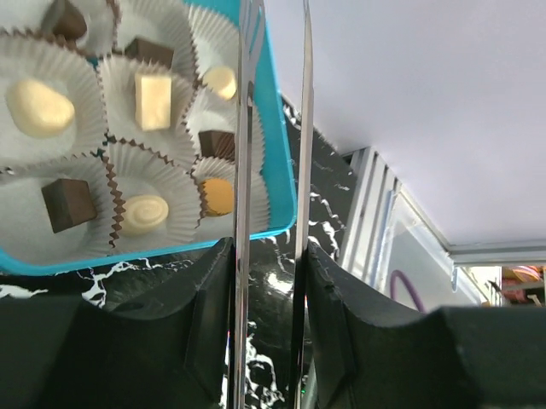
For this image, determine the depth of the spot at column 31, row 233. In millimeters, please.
180
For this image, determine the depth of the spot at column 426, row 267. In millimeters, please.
521
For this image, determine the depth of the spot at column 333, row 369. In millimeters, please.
82
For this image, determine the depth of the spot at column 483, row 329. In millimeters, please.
33
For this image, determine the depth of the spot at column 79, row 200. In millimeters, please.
183
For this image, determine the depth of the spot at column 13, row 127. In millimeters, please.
176
